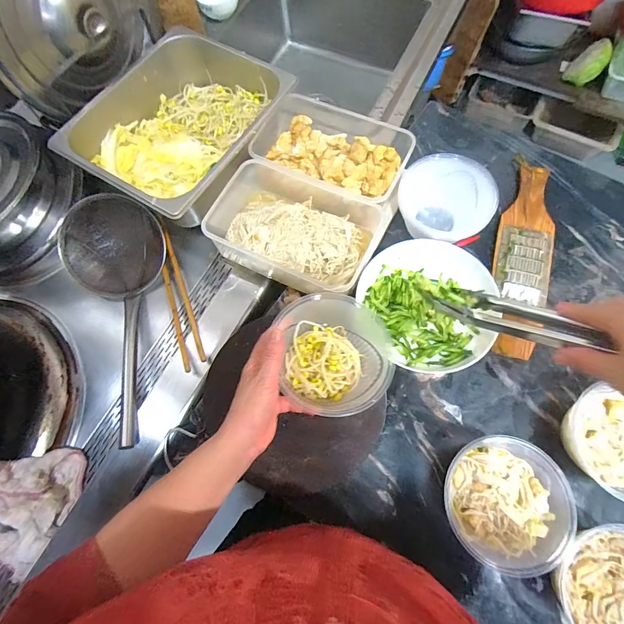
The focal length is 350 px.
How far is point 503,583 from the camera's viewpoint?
441 mm

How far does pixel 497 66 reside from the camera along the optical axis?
1.397m

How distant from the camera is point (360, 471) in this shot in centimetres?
48.1

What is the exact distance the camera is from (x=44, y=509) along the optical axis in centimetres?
49.1

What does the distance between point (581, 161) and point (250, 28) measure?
138.5cm

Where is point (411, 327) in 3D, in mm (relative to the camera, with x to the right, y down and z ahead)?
(154, 23, 539)

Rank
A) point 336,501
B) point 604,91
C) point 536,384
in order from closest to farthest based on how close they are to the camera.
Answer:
point 336,501, point 536,384, point 604,91

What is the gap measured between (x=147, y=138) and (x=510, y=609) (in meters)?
0.890

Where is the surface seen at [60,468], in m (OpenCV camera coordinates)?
(-0.391, 0.244, 0.542)

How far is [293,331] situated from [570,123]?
1.634 metres

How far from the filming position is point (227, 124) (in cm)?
62.0

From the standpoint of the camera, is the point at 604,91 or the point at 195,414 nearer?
the point at 195,414

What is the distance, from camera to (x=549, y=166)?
61.7cm

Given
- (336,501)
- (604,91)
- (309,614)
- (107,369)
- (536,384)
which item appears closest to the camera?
(309,614)

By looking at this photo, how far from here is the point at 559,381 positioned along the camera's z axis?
51.8cm

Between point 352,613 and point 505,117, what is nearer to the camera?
point 352,613

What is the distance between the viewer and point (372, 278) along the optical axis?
21.79 inches

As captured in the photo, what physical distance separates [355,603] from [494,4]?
1714mm

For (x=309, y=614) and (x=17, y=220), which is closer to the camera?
(x=309, y=614)

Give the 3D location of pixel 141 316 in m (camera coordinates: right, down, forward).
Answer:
(-0.302, 0.008, 0.615)

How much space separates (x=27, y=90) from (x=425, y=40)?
74.4 centimetres

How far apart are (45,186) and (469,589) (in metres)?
0.909

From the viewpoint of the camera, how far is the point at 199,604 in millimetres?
214
